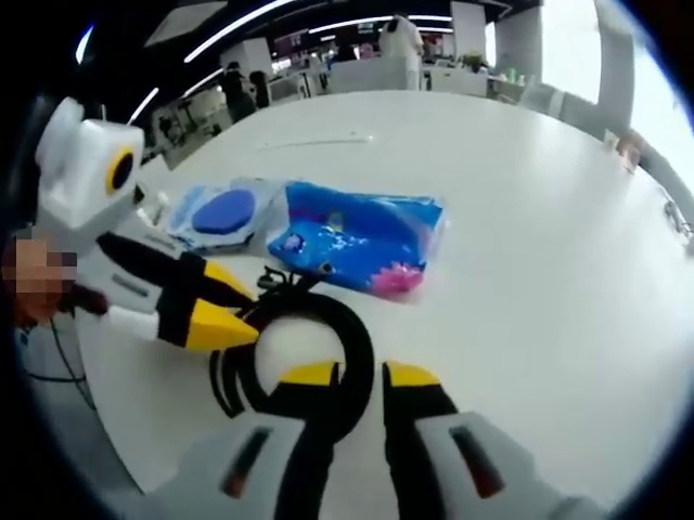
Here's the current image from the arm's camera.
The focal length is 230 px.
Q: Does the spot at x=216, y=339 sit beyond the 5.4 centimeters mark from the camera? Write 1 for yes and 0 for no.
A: 1
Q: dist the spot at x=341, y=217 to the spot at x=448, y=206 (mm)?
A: Around 109 millimeters.
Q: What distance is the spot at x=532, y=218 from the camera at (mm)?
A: Around 186 millimeters.
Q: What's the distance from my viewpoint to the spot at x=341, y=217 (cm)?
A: Around 18.6 centimeters.
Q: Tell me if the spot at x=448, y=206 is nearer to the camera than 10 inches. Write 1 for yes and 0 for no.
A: 1
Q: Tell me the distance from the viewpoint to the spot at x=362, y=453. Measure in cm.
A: Around 9.6 centimeters.
